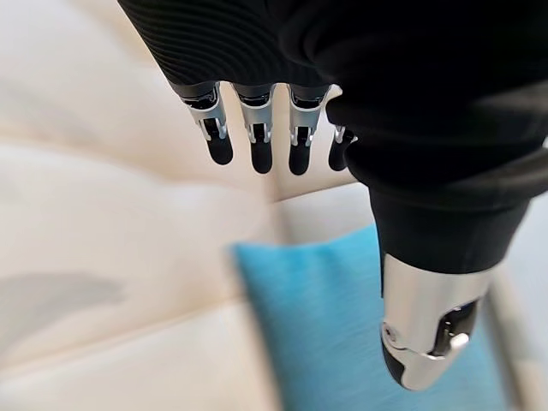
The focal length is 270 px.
Relative to the camera, the spot at pixel (206, 17) sits at a depth of seven centimetres.
Relative to the camera, the spot at pixel (419, 328) sits at a depth of eight centimetres.
Relative to the camera, the spot at pixel (128, 26) sits at a depth of thirty-two centimetres.
Relative to the camera, the spot at pixel (523, 191) sits at a depth of five centimetres.
Relative to the camera, the spot at pixel (187, 332) sits at a depth of twenty-eight centimetres.
Relative to the camera, the spot at pixel (243, 396) sits at a depth of thirty-one centimetres.
The distance between the lens and the spot at pixel (384, 262) is eight centimetres.
